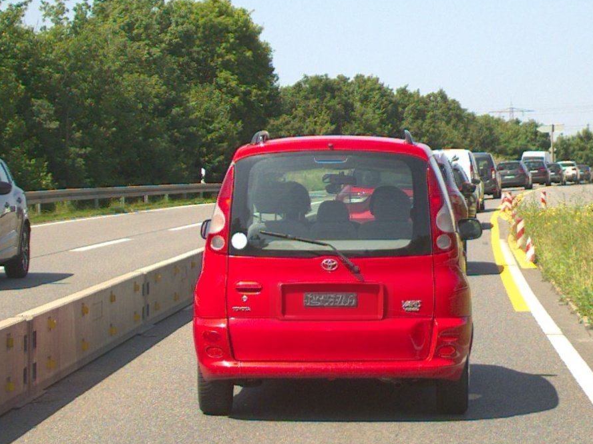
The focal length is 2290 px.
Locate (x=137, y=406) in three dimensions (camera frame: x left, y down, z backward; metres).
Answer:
(0.98, 1.13, -14.12)

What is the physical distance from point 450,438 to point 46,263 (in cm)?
1869

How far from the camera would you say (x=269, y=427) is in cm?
1312

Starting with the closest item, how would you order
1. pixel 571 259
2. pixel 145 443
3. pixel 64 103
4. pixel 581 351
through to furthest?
pixel 145 443, pixel 581 351, pixel 571 259, pixel 64 103

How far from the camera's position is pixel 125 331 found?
17.7m

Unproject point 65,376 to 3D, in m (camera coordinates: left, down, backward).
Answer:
(1.51, 1.01, -15.09)

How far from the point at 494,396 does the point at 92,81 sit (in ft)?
211

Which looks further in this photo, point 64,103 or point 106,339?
point 64,103

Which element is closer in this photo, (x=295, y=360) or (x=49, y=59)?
(x=295, y=360)

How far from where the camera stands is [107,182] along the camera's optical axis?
7767 centimetres

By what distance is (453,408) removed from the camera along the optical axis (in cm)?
1305

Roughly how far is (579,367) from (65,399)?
4182 millimetres

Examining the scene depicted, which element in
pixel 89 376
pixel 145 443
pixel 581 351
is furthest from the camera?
pixel 581 351

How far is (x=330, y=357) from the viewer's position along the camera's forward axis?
12.8 m

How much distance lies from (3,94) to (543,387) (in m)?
53.0

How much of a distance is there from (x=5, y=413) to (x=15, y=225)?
14.9 metres

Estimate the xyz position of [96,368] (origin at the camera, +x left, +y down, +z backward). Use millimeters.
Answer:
(1419, 1032, -16299)

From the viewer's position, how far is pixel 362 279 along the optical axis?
13.0 metres

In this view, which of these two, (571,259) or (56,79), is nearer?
(571,259)

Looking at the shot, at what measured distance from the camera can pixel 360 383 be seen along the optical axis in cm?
1279

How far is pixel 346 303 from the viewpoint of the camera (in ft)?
42.2

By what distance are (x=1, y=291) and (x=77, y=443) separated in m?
14.0

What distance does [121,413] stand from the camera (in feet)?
45.7
